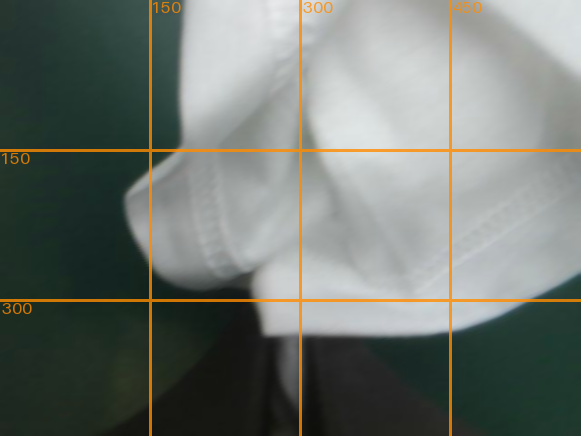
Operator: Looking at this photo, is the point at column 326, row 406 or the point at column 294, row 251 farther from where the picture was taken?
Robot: The point at column 294, row 251
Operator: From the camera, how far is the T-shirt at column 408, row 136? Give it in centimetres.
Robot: 11.9 centimetres
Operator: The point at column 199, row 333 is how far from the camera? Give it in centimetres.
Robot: 11.9 centimetres
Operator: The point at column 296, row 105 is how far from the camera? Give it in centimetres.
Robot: 11.5 centimetres
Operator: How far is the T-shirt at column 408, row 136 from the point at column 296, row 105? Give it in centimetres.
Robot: 3.1 centimetres
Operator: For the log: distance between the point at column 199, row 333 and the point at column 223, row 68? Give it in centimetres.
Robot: 6.9 centimetres
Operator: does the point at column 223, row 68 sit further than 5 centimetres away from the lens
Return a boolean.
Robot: True
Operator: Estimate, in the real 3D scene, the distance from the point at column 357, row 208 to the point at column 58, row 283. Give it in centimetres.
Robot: 8.0 centimetres
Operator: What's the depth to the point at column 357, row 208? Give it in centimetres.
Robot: 11.7 centimetres
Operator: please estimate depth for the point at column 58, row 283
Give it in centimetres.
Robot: 11.7 centimetres
